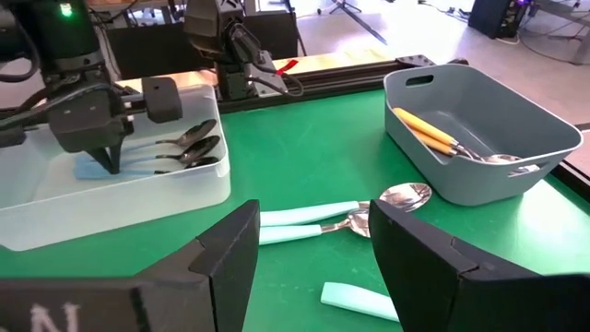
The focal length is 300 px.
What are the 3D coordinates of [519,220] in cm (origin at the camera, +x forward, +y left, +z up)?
(32.0, -24.5, -6.2)

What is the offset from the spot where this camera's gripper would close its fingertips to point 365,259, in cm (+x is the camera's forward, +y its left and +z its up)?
(18.3, -6.0, -7.6)

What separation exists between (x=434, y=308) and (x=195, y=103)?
442 millimetres

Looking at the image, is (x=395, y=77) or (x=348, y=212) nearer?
(x=348, y=212)

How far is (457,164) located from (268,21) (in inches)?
51.46

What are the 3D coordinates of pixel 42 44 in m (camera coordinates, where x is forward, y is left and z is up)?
(0.261, 0.220, 0.104)

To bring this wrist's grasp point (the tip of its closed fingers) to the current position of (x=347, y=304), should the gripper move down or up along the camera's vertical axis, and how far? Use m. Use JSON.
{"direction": "down", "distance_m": 0.101}

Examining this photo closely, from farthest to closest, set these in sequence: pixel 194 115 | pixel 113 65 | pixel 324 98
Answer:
pixel 113 65, pixel 324 98, pixel 194 115

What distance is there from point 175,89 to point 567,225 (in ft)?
1.505

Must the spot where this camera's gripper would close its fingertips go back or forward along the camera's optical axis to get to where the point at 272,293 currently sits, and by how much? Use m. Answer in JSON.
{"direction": "forward", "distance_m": 0.160}

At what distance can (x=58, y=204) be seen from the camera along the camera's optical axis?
0.933 feet

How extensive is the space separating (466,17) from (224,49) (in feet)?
11.947

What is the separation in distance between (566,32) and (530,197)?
3478 millimetres

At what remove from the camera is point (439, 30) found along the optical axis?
302.5 cm

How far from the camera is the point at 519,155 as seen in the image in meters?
0.361

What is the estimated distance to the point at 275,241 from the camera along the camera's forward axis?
30.2 centimetres

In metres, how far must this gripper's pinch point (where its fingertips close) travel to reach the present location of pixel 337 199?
0.245

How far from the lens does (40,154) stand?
0.400 metres

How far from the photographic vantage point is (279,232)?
0.997 ft

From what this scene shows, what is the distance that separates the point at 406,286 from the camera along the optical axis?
0.081 metres

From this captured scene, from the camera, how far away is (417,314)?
3.00 inches

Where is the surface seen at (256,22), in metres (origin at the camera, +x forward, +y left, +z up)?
(1.356, 0.166, 0.639)

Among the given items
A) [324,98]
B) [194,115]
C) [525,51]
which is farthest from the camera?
[525,51]

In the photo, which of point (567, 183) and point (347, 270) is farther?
point (567, 183)

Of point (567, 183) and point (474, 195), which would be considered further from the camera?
point (567, 183)

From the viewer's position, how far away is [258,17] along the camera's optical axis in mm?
1365

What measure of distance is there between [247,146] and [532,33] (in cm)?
356.6
